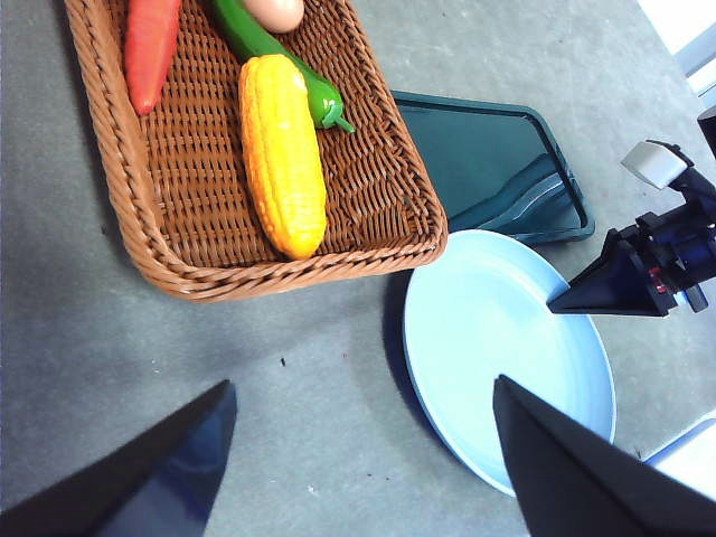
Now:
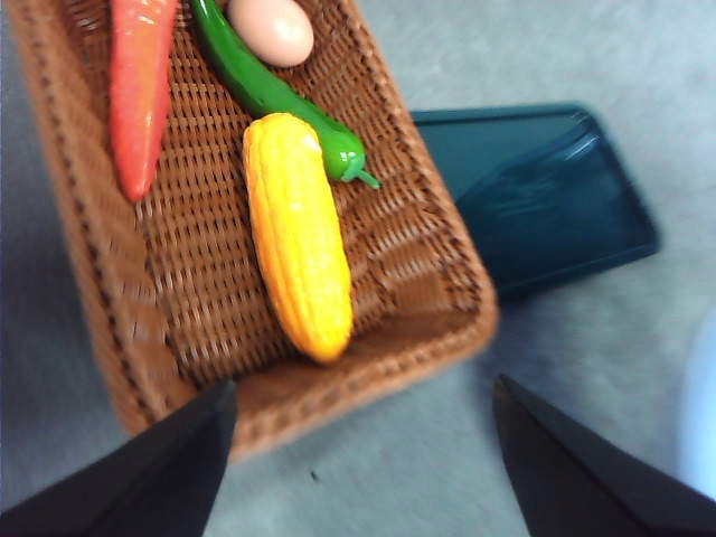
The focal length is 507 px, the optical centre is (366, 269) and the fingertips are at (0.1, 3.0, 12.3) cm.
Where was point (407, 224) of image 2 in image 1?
[377, 165]
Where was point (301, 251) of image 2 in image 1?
[287, 161]
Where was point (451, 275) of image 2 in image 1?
[413, 207]
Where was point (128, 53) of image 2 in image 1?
out of view
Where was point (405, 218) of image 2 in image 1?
[375, 160]
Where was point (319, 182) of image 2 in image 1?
[304, 113]
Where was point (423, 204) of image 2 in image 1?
[391, 148]
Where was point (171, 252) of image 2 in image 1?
[169, 161]
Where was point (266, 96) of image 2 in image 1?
[261, 47]
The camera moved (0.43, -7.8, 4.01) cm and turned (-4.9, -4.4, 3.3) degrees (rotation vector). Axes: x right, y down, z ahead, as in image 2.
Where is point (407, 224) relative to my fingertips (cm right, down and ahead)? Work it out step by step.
Same point in image 1: (377, 165)
Lens distortion: small
With the camera's turn undone = (377, 165) rotated by (4.9, 4.4, -3.3) degrees = (409, 117)
Disparity in y = 117 - 224 = -107 px
Pixels from centre = 117 - 269 = -152 px
Depth = (focal length * move down - pixels from centre * move ahead) / disparity = (507 * (-7.8) - (-152) * 4.01) / (-107) = (-3954.6 - (-609.52)) / (-107) = -3345.08 / (-107) = 31.3 cm
Right of the camera = (x - centre x) * depth / focal length = (407 - 366) * 31.3 / 507 = 2.5 cm
Down from the camera = (y - centre y) * depth / focal length = (224 - 269) * 31.3 / 507 = -2.8 cm
Offset = (right, down, depth) - fingertips = (2.5, -2.8, 31.3) - (0.1, 3.0, 12.3) = (2.4, -5.8, 19.0) cm
Between the fingers? no
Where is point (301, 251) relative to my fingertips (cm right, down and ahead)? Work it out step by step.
Same point in image 1: (287, 161)
Lens distortion: small
With the camera's turn undone = (287, 161) rotated by (4.9, 4.4, -3.3) degrees = (318, 120)
Disparity in y = 120 - 251 = -131 px
Pixels from centre = 120 - 269 = -149 px
Depth = (focal length * move down - pixels from centre * move ahead) / disparity = (507 * (-7.8) - (-149) * 4.01) / (-131) = (-3954.6 - (-597.49)) / (-131) = -3357.11 / (-131) = 25.6 cm
Right of the camera = (x - centre x) * depth / focal length = (301 - 366) * 25.6 / 507 = -3.3 cm
Down from the camera = (y - centre y) * depth / focal length = (251 - 269) * 25.6 / 507 = -0.9 cm
Offset = (right, down, depth) - fingertips = (-3.3, -0.9, 25.6) - (0.1, 3.0, 12.3) = (-3.4, -3.9, 13.3) cm
Between the fingers? no
